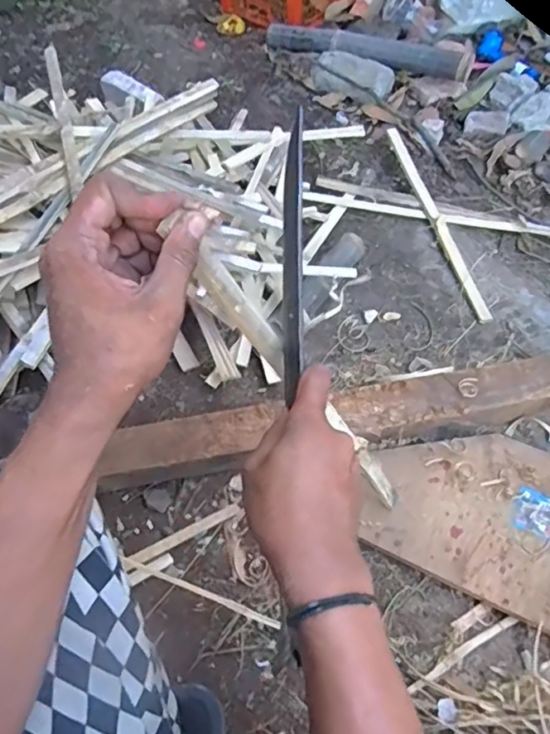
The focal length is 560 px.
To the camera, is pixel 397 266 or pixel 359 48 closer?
pixel 397 266

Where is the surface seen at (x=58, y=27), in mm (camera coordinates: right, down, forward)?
(-529, -829, 1372)

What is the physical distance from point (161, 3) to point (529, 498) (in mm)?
1489

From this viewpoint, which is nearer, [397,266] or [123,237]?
[123,237]

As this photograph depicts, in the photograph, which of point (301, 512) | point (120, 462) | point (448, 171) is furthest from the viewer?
point (448, 171)

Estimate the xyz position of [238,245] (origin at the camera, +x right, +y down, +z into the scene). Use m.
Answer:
(-0.051, -0.169, 0.783)

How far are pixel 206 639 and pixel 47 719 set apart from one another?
33.8 cm

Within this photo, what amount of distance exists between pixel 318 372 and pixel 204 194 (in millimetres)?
522

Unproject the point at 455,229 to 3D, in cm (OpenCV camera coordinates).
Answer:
(32.1, -24.4, 99.9)

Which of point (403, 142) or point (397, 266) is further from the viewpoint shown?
point (403, 142)

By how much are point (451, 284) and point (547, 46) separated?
89.3cm

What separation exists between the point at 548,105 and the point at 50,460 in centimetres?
131.7

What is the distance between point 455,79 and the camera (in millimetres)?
1231

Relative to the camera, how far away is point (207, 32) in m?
1.44

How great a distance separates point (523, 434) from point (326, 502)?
1.709ft

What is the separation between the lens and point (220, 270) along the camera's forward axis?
364 millimetres

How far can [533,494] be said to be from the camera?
0.69m

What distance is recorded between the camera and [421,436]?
76.1 centimetres

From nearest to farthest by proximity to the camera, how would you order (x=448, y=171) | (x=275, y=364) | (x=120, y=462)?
(x=275, y=364)
(x=120, y=462)
(x=448, y=171)

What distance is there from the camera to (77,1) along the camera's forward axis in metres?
1.40

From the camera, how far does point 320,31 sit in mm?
1331

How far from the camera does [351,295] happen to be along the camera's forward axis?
36.79 inches

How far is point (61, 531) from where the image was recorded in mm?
309
